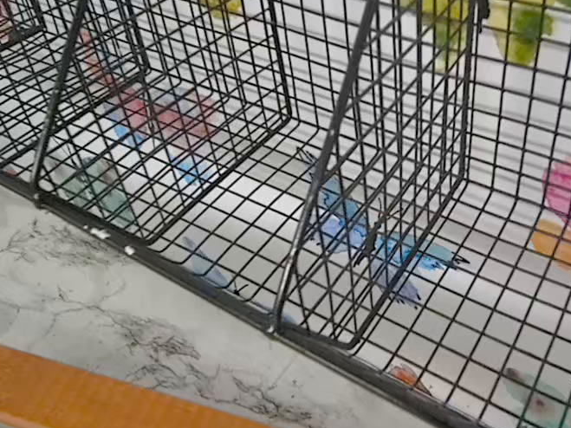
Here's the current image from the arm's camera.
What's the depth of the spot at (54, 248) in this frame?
68.3 centimeters
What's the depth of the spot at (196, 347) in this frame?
56.2 centimeters
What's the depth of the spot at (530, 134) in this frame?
28.6 centimeters
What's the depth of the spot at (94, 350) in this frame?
57.7 centimeters
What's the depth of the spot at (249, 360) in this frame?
54.5 centimeters
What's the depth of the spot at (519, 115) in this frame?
28.5 centimeters
